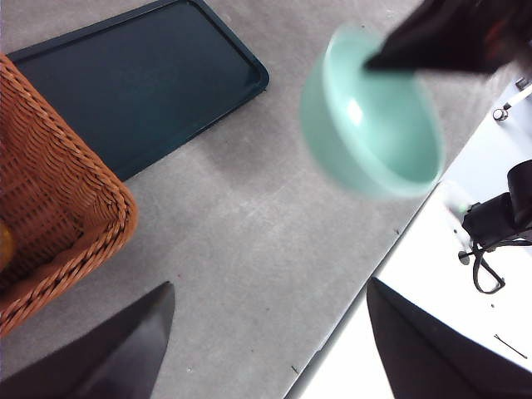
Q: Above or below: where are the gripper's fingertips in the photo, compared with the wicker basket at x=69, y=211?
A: below
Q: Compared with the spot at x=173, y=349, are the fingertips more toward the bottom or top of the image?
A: top
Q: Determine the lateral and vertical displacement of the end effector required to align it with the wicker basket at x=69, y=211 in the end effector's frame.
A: left by 0.174 meters; down by 0.052 meters
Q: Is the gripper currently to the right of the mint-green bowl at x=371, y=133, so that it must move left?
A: no
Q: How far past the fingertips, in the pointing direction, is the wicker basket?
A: 0.194 meters
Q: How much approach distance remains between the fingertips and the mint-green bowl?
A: 0.246 meters
